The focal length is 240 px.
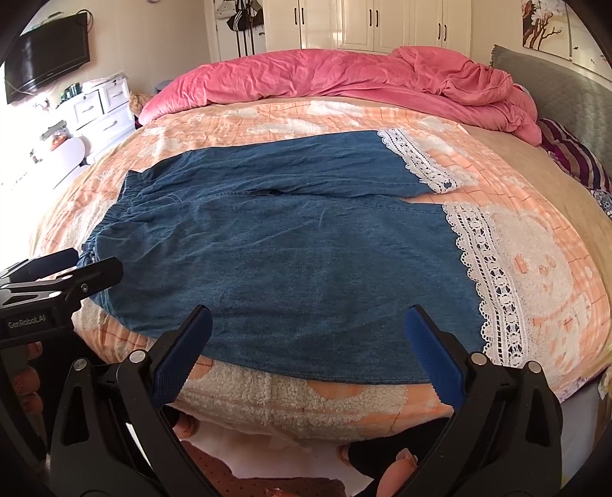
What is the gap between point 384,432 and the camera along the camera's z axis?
142 mm

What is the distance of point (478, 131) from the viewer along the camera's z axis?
56.1 centimetres

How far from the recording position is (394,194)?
10.74 inches

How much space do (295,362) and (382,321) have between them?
7.1 centimetres

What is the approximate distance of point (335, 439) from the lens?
0.148 m

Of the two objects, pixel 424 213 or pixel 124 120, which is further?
pixel 124 120

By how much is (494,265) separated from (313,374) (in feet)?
0.666

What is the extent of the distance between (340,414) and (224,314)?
12.1 cm

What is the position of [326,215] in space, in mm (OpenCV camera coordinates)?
(22, -29, 239)

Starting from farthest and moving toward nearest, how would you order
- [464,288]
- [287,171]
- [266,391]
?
[287,171] > [464,288] > [266,391]

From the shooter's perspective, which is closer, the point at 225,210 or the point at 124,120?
the point at 225,210

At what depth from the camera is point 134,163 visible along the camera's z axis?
0.416m

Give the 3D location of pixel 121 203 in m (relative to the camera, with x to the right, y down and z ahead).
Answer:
(-0.278, -0.062, 0.273)

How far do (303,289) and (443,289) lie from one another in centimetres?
12.1

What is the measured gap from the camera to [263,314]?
17.4 centimetres

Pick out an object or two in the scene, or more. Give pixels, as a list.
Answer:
- white dresser (103, 103)
- dark screen (46, 57)

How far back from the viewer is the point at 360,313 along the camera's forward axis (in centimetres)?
17.0

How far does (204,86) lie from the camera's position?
2.333 ft
